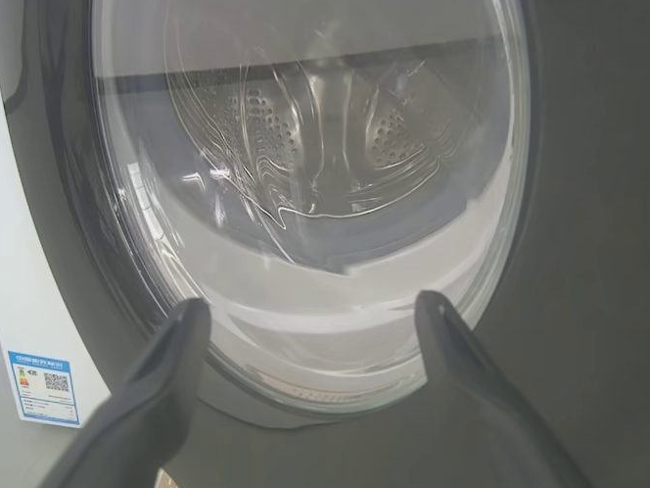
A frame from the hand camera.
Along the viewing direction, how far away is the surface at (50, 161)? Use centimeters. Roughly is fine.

37 cm.

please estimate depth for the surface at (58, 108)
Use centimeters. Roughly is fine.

36 cm.

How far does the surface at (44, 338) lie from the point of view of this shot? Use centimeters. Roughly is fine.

50 cm.

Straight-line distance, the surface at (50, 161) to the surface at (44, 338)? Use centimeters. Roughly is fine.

22 cm.

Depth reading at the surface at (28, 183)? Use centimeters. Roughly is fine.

38 cm.

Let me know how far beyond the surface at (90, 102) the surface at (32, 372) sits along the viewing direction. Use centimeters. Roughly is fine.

16 cm.

